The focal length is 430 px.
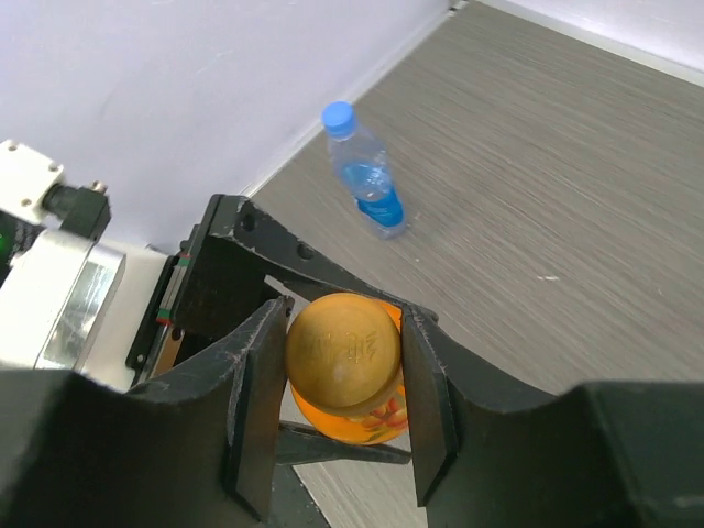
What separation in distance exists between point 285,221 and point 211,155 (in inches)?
6.80

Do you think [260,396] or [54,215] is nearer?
[260,396]

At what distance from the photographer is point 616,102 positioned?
1.882ft

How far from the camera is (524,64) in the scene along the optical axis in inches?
25.54

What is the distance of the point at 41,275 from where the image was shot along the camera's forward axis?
0.12 m

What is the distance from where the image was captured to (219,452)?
71 mm

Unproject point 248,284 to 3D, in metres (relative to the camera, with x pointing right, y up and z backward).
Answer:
(-0.049, -0.010, -0.201)

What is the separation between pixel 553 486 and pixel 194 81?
677 mm

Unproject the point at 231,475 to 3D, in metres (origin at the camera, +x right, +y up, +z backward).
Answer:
(-0.022, -0.039, -0.078)

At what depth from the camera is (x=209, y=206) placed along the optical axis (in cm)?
18.1

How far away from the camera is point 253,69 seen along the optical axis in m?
0.65

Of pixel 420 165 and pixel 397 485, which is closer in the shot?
pixel 397 485

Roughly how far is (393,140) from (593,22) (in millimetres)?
343

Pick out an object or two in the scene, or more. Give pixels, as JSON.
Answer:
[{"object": "clear bottle", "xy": [372, 187]}]

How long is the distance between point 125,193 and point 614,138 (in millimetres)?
693

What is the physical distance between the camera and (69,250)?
0.12 m

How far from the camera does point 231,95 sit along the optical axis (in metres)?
0.66

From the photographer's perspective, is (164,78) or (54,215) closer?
(54,215)
